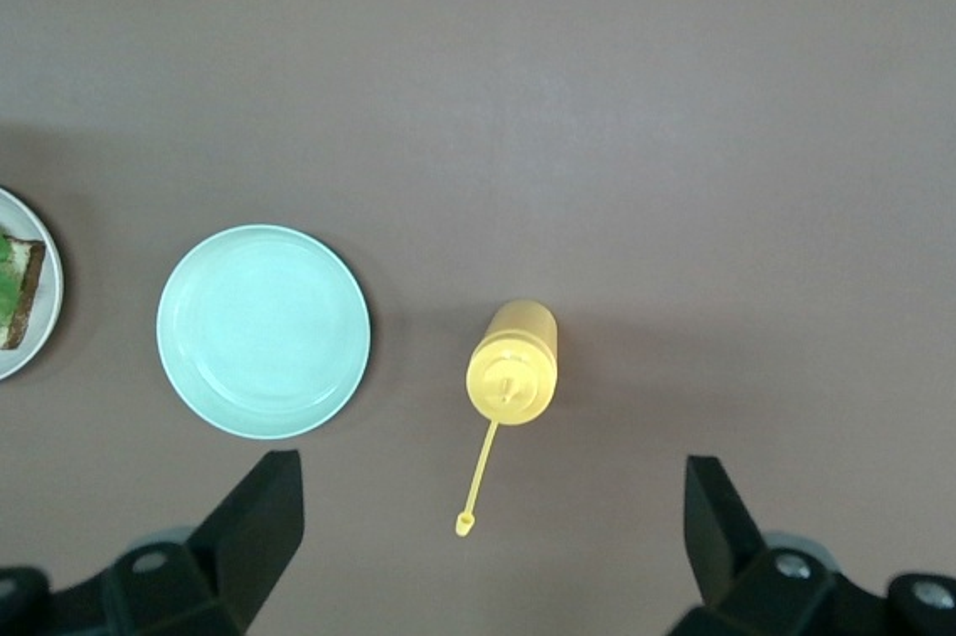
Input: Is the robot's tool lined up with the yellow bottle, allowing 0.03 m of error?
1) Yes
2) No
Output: 2)
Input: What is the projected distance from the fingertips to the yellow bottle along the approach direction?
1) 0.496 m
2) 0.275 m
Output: 2)
